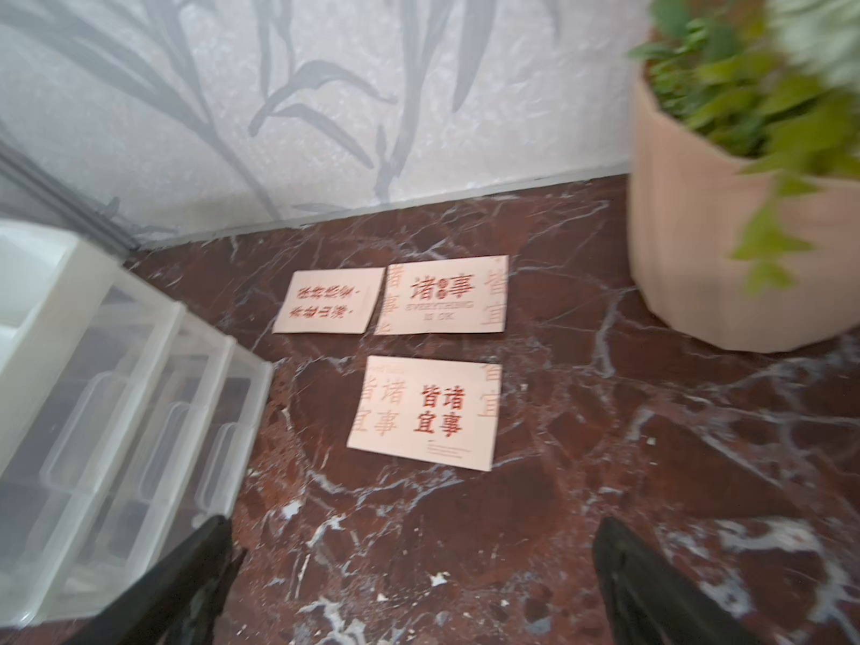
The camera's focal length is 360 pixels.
> If you measured the card located at x=430, y=404 with a tape, what would you get along its longest side, in cm?
Roughly 14.3 cm.
> Which one is deeper in the image, the card located at x=430, y=404 or the organizer located at x=86, y=404?
I think the card.
